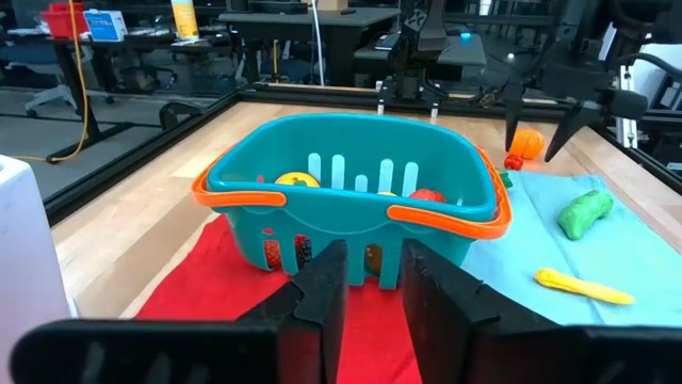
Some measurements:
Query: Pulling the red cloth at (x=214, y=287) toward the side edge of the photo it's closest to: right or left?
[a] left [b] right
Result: a
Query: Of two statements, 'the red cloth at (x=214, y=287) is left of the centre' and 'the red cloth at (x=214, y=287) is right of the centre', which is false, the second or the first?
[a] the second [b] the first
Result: a
